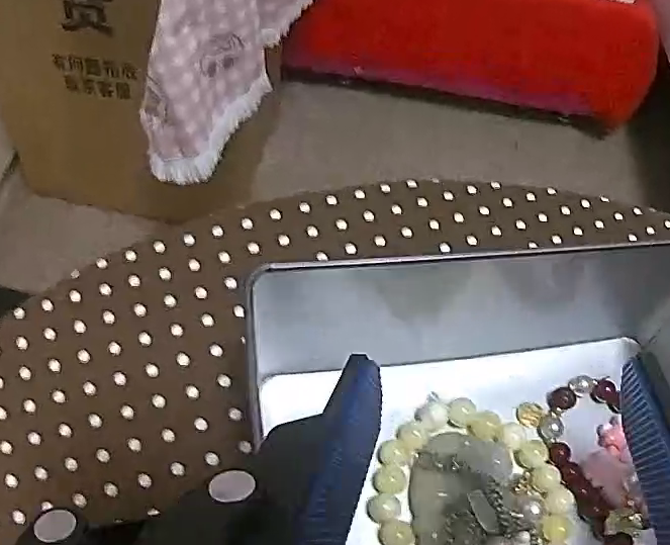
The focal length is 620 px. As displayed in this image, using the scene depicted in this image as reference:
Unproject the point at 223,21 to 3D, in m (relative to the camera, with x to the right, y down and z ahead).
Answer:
(-0.137, -0.273, 0.661)

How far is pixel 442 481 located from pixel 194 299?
106 millimetres

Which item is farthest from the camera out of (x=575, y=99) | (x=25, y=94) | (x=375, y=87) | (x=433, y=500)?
(x=375, y=87)

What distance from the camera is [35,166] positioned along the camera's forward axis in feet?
3.523

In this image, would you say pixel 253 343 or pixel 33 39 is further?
pixel 33 39

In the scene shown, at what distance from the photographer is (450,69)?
4.012 ft

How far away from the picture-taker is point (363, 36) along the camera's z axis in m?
1.182

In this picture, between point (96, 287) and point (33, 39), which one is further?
point (33, 39)

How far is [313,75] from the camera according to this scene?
1.357 metres

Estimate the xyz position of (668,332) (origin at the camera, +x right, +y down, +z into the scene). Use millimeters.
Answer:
(115, 23, 196)

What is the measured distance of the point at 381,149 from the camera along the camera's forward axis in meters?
1.256

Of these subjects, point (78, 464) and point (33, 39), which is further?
point (33, 39)

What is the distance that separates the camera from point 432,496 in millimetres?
182

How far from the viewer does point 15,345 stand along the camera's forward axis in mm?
208

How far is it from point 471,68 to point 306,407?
1143 millimetres

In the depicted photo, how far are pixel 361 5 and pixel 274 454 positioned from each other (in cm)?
115.8

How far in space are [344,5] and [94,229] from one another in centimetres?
62.8

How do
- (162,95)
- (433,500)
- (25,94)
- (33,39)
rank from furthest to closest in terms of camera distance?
(25,94), (33,39), (162,95), (433,500)

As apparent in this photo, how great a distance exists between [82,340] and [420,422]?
121 mm

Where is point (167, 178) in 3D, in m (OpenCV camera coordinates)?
(-0.213, -0.110, 0.758)

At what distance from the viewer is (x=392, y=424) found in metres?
0.200

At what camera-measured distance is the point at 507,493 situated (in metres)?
0.181

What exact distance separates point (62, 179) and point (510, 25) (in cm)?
90.4
